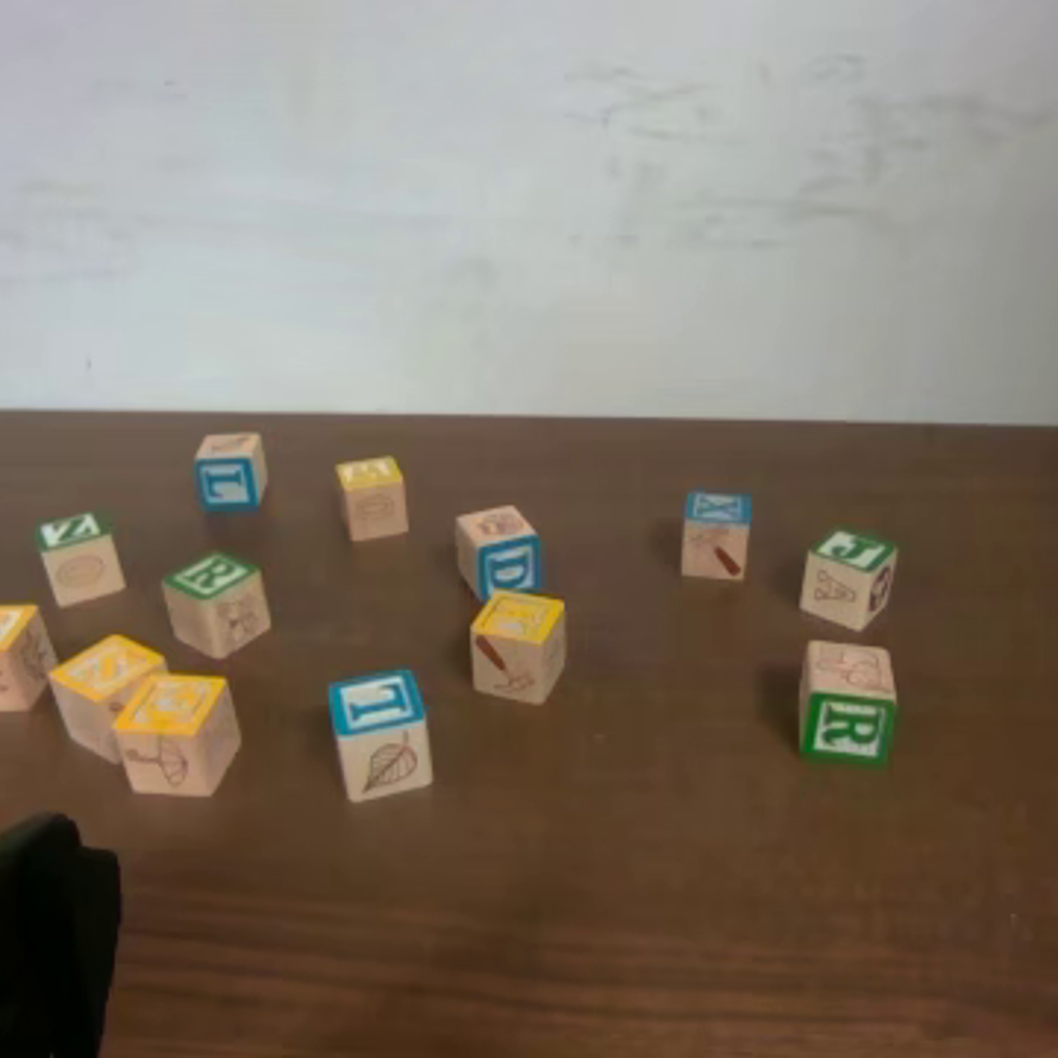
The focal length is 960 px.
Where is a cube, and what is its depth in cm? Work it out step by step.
Pixel: (174, 730)
Edges: (116, 734), (239, 734)
Size in pixels = 239 - 116 = 123 px
Actual size: about 4.1 cm
Depth = focal length * actual size / size in pixels = 960 * 4.1 / 123 = 32.0 cm
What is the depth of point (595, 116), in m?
0.543
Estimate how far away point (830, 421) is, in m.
0.621
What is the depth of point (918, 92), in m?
0.528
